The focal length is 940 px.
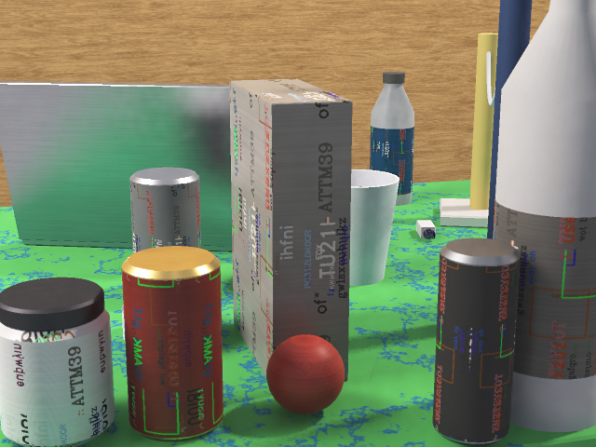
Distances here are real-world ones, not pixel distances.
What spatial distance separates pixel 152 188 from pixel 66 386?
29.3 cm

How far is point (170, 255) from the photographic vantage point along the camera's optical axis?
64.5 cm

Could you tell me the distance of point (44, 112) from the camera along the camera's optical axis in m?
1.014

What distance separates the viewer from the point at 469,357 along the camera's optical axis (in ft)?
2.022

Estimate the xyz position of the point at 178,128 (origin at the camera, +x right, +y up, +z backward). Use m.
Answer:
(-0.127, 0.101, -1.006)

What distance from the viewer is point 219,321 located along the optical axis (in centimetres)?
64.4

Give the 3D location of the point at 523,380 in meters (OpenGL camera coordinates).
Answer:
(0.157, -0.109, -0.654)

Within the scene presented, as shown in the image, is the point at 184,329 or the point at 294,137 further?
the point at 294,137

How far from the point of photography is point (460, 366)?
621 millimetres

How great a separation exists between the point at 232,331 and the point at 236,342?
0.024 metres

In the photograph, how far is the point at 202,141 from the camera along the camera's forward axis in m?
1.010

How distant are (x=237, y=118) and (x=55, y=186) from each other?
355mm

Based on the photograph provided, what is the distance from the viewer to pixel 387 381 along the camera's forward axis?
73.8cm

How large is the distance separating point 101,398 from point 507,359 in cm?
27.4

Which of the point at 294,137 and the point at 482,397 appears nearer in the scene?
the point at 482,397

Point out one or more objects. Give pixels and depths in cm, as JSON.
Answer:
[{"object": "jar", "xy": [53, 362], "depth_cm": 61.2}, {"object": "box", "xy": [290, 213], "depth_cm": 69.0}]

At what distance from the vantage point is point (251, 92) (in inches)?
28.56

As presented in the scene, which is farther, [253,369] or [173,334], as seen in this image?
[253,369]
